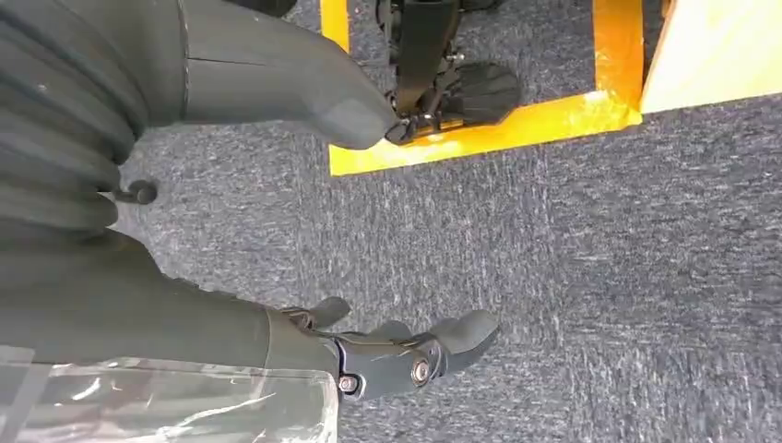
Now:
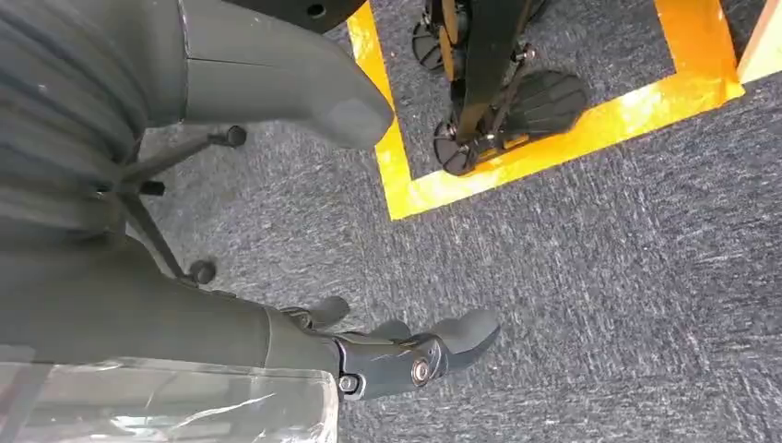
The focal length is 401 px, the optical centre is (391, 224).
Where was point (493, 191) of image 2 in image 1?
[425, 166]
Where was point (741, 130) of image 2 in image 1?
[632, 154]
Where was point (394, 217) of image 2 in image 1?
[333, 172]
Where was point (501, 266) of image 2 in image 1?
[419, 234]
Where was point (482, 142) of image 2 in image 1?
[421, 119]
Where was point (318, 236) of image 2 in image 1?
[261, 177]
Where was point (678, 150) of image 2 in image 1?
[581, 161]
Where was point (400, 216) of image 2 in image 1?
[339, 173]
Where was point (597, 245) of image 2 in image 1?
[501, 230]
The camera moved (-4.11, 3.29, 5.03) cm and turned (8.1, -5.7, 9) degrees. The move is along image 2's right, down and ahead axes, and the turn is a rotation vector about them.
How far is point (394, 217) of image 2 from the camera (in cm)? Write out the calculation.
Match in image 1: (333, 172)
Lens distortion: small
With the camera's turn undone = (333, 172) rotated by (-8.1, 5.7, -9) degrees = (371, 235)
Parallax in x = 371 - 394 = -23 px
Pixels from centre = 371 - 391 = -20 px
Depth = (focal length * move right - pixels from centre * move ahead) / parallax = (401 * (-4.11) - (-20) * 5.03) / (-23) = (-1648.11 - (-100.6)) / (-23) = -1547.51 / (-23) = 67.3 cm
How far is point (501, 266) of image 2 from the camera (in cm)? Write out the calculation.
Match in image 1: (419, 234)
Lens distortion: small
With the camera's turn undone = (419, 234) rotated by (-8.1, 5.7, -9) degrees = (466, 284)
Parallax in x = 466 - 501 = -35 px
Pixels from centre = 466 - 391 = 75 px
Depth = (focal length * move right - pixels from centre * move ahead) / parallax = (401 * (-4.11) - 75 * 5.03) / (-35) = (-1648.11 - 377.25) / (-35) = -2025.36 / (-35) = 57.9 cm
